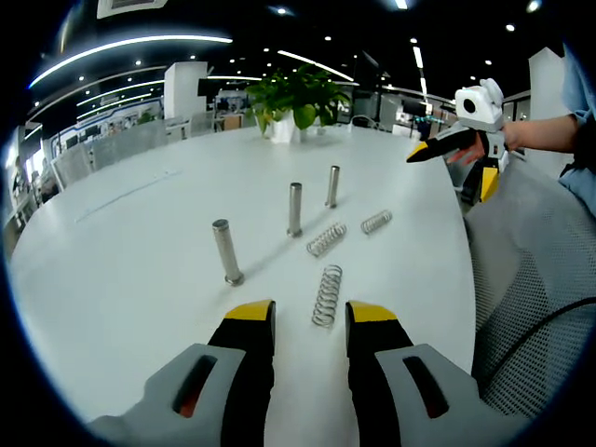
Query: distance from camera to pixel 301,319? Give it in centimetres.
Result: 12.7 centimetres
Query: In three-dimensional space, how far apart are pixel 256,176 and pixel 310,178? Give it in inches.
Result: 4.1 inches
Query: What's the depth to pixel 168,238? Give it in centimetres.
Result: 19.0 centimetres
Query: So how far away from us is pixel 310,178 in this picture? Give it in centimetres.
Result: 36.7 centimetres
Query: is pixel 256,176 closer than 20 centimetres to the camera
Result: no
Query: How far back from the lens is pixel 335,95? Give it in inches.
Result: 22.6 inches
